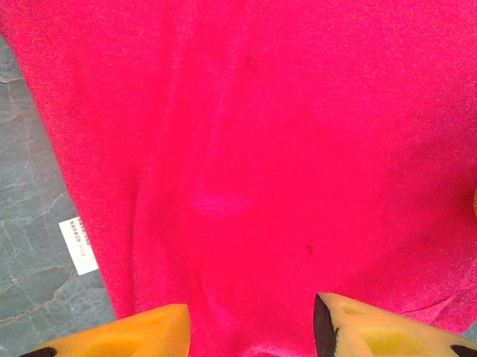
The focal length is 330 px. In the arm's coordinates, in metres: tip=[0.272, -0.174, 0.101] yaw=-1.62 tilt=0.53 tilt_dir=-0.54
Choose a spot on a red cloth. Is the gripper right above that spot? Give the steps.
Red cloth: pixel (268, 150)
Where the gripper would land: (211, 258)
Error right in the image ≈ 0.032 m
Error up in the image ≈ 0.060 m
Image right, in the arm's axes = (cos(yaw), sin(yaw)) = (cos(-1.62), sin(-1.62)) = (-0.049, -0.999)
Image up, in the arm's axes = (-sin(yaw), cos(yaw)) = (0.999, -0.049)
Move = error right × image right + error up × image up = 0.032 × (-0.049, -0.999) + 0.060 × (0.999, -0.049) = (0.058, -0.035) m
New position = tip + move = (0.272, -0.174) + (0.058, -0.035) = (0.330, -0.209) m
Length of the move = √(0.058² + (-0.035)²) = 0.068 m
Lined up (within 0.02 m)? 0.068 ≥ 0.02, so no
